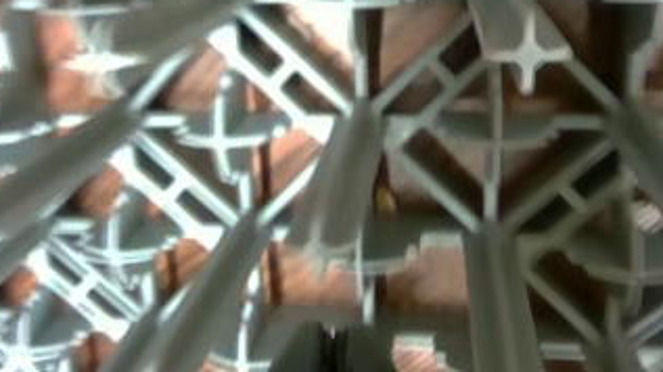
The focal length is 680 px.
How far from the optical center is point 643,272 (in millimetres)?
183

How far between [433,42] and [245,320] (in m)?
0.105

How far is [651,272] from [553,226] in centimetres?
2.9

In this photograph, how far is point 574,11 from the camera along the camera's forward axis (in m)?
0.185

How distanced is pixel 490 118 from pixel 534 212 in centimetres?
3.5

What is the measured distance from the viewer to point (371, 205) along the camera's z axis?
0.706 ft

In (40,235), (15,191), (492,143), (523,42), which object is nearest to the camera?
(523,42)

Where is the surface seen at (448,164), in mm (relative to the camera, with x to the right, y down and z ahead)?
(35, -7, 205)

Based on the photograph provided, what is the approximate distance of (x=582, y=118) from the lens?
186 mm

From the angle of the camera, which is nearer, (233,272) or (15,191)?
(15,191)

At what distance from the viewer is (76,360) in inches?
9.87

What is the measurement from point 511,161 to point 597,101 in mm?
30

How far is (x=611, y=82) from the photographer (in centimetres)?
18.9

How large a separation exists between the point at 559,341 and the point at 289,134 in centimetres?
10.5

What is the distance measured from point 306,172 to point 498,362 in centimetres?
8.4

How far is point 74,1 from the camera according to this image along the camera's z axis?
0.579 ft

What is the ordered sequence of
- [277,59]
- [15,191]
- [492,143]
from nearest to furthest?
[15,191] → [492,143] → [277,59]

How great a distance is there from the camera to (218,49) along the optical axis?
199 millimetres

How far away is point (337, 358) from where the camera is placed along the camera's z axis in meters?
0.085

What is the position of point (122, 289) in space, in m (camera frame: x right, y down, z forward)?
(-0.070, 0.034, 0.234)

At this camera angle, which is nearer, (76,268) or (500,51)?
(500,51)

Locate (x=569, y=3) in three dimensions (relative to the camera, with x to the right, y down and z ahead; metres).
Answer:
(0.066, -0.051, 0.184)

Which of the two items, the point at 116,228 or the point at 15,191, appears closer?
the point at 15,191
